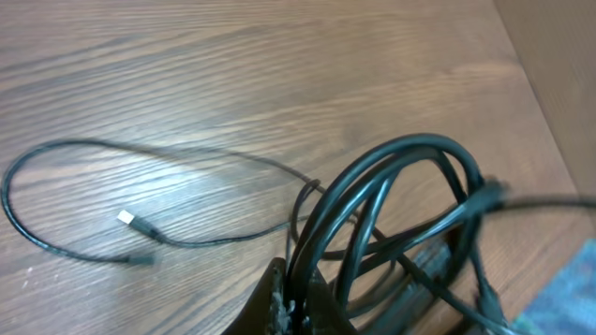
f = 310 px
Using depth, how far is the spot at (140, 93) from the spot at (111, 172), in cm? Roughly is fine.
I'd say 9 cm.
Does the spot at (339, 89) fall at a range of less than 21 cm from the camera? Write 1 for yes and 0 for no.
0
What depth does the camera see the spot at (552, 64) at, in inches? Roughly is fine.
Roughly 25 in from the viewpoint.
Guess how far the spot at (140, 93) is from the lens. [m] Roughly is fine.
0.32 m.
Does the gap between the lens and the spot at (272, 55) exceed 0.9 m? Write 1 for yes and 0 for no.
0
